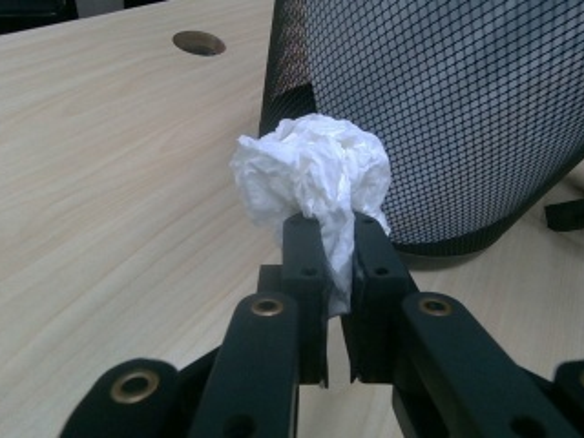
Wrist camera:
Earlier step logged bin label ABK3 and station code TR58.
Q1. For the spot at pixel (55, 130) and the spot at pixel (446, 73), how much farther from the camera is the first (inches)?
A1. approximately 3.4 inches

Q2. depth check: the spot at pixel (101, 271) beyond the crumpled white tissue wad located at (314, 179)? (yes/no)
A2. yes

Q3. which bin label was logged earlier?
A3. ABK3

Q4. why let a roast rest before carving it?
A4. Resting helps the meat hold on to its juices when it's cut.

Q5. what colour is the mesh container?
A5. Black

Q6. Could you estimate how far the spot at pixel (471, 285) is from the camera (inches)?
A6. approximately 9.8 inches

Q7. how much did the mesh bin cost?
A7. Can't tell from the photo

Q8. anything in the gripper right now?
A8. Yes, a crumpled white tissue

